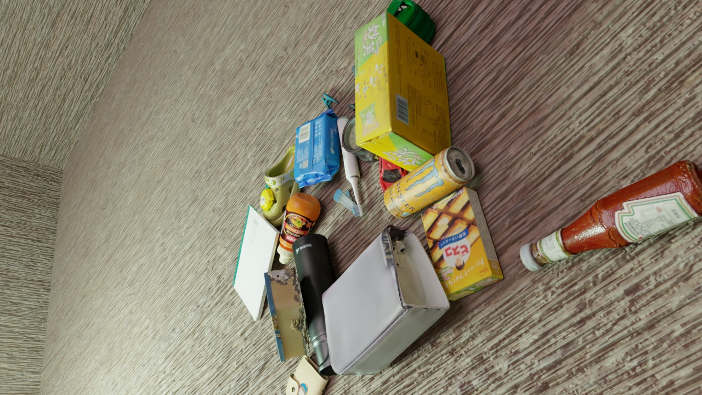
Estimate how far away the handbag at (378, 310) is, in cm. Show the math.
Edge pixels: (329, 356), (429, 256)
Actual size parallel to the image plane ≈ 20.7 cm
Apparent size = sqrt((429 - 329)^2 + (356 - 256)^2) = 141 px
Focal length ≈ 500 px
Distance = focal length * actual size / apparent size = 500 * 20.7 / 141 = 73.4 cm
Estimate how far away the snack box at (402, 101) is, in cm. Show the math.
Edge pixels: (399, 21), (401, 168)
Actual size parallel to the image plane ≈ 22.9 cm
Apparent size = sqrt((401 - 399)^2 + (168 - 21)^2) = 147 px
Distance = focal length * actual size / apparent size = 500 * 22.9 / 147 = 77.9 cm
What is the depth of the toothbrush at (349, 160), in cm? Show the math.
Edge pixels: (343, 116), (359, 216)
Actual size parallel to the image plane ≈ 19.1 cm
Apparent size = sqrt((359 - 343)^2 + (216 - 116)^2) = 101 px
Distance = focal length * actual size / apparent size = 500 * 19.1 / 101 = 94.6 cm
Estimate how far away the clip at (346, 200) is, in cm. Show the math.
Edge pixels: (333, 195), (359, 214)
Actual size parallel to the image plane ≈ 6.0 cm
Apparent size = sqrt((359 - 333)^2 + (214 - 195)^2) = 32 px
Distance = focal length * actual size / apparent size = 500 * 6.0 / 32 = 93.8 cm
